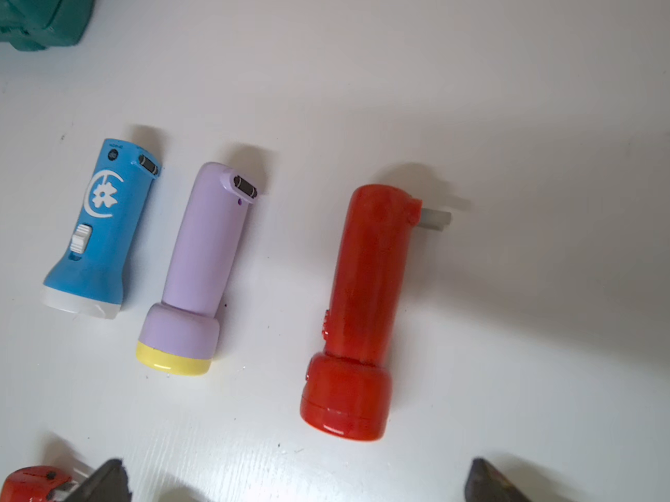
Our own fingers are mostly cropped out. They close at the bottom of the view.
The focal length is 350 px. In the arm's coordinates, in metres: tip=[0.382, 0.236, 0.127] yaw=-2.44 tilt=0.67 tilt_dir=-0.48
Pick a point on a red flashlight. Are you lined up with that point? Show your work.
Red flashlight: pixel (348, 381)
Where the gripper would land if it went straight down: (344, 422)
Offset right in the image ≈ 0.002 m
Offset up in the image ≈ 0.018 m
Image right, in the arm's axes = (cos(yaw), sin(yaw)) = (cos(-2.44), sin(-2.44)) = (-0.764, -0.645)
Image up, in the arm's axes = (-sin(yaw), cos(yaw)) = (0.645, -0.764)
Move = offset right × image right + offset up × image up = 0.002 × (-0.764, -0.645) + 0.018 × (0.645, -0.764) = (0.010, -0.015) m
Target = tip + move = (0.382, 0.236) + (0.010, -0.015) = (0.392, 0.221) m
Distance to move = √(0.010² + (-0.015)²) = 0.018 m
Lined up (within 0.02 m)? 0.018 < 0.02, so yes
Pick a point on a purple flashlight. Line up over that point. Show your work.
Purple flashlight: pixel (179, 336)
Where the gripper would land if it went straight down: (344, 422)
Offset right in the image ≈ -0.098 m
Offset up in the image ≈ 0.038 m
Image right, in the arm's axes = (cos(yaw), sin(yaw)) = (cos(-2.44), sin(-2.44)) = (-0.764, -0.645)
Image up, in the arm's axes = (-sin(yaw), cos(yaw)) = (0.645, -0.764)
Move = offset right × image right + offset up × image up = -0.098 × (-0.764, -0.645) + 0.038 × (0.645, -0.764) = (0.099, 0.034) m
Target = tip + move = (0.382, 0.236) + (0.099, 0.034) = (0.481, 0.270) m
Distance to move = √(0.099² + 0.034²) = 0.105 m
Lined up already (within 0.02 m)? 0.105 ≥ 0.02, so no
